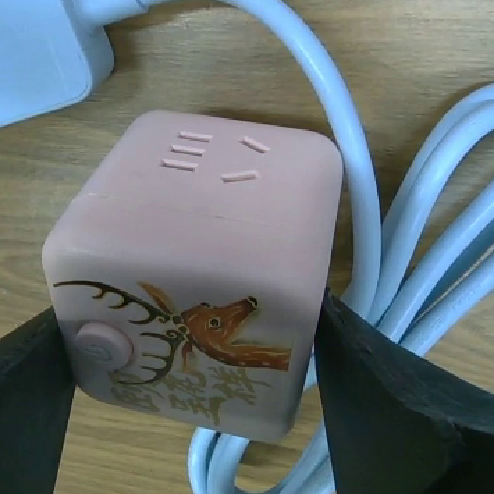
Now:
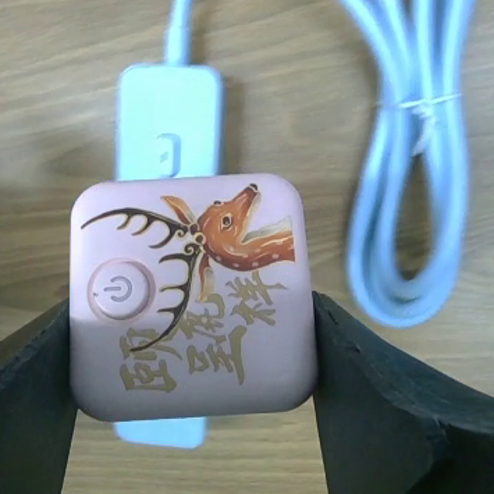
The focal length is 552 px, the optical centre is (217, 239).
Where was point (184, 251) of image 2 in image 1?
moved
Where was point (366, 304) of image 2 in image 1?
hidden
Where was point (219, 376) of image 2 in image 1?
moved
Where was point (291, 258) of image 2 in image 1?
moved
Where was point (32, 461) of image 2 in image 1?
on the gripper
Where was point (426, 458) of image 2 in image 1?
on the gripper
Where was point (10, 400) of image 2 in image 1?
on the gripper
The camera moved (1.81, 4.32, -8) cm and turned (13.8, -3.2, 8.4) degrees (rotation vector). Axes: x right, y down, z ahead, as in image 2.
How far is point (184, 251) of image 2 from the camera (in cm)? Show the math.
Match in image 1: it moved, so can't triangulate
Estimated depth: about 12.4 cm
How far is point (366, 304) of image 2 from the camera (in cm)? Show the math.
Match in image 1: hidden, so can't triangulate
Estimated depth: about 23.8 cm
